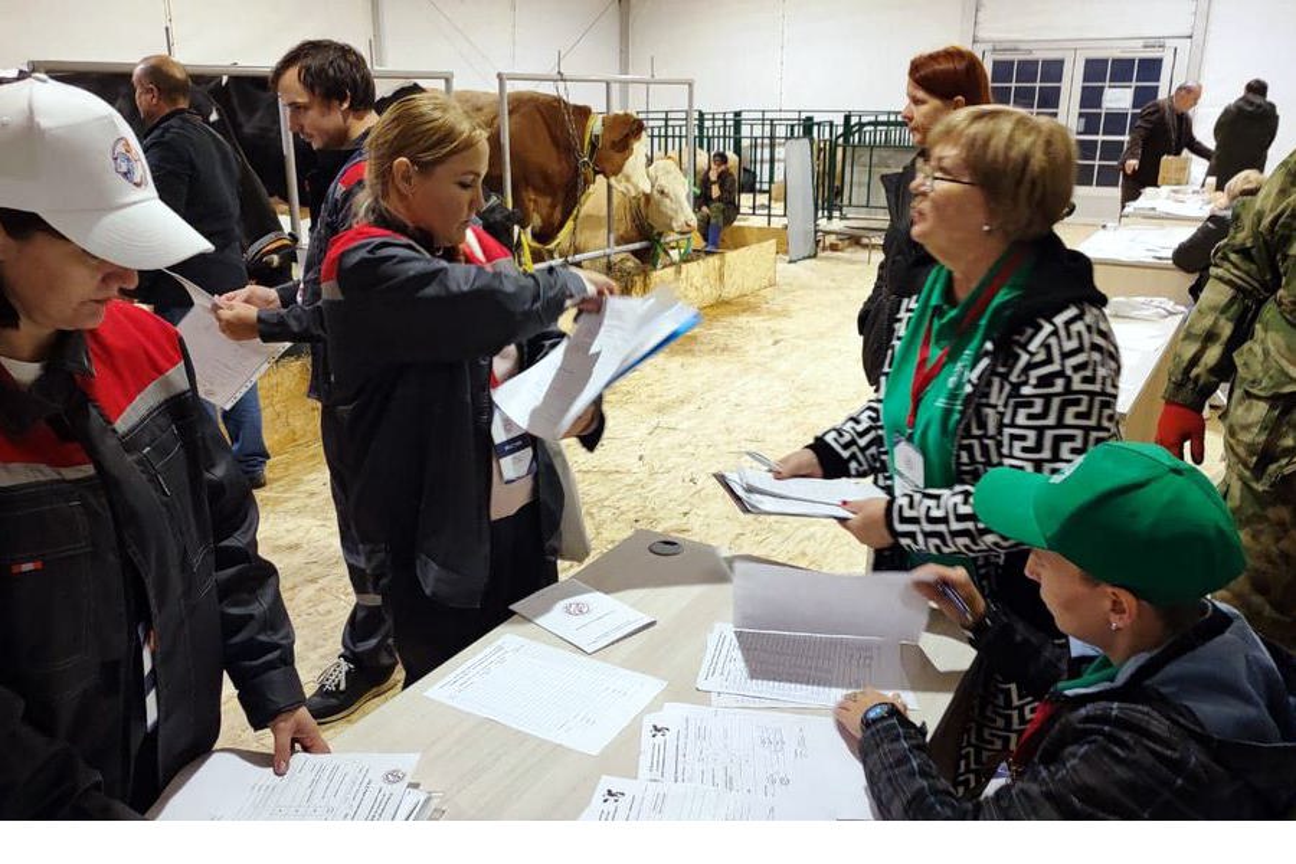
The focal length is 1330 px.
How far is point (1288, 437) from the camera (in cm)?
204.0
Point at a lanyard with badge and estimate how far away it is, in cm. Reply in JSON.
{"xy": [929, 373], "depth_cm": 184.6}
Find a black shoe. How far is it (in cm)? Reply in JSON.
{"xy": [346, 690], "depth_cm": 263.2}
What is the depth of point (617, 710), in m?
1.637
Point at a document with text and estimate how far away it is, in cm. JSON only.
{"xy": [295, 788], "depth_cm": 147.1}
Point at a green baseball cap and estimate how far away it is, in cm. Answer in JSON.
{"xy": [1122, 520], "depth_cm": 138.6}
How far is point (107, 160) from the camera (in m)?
1.325
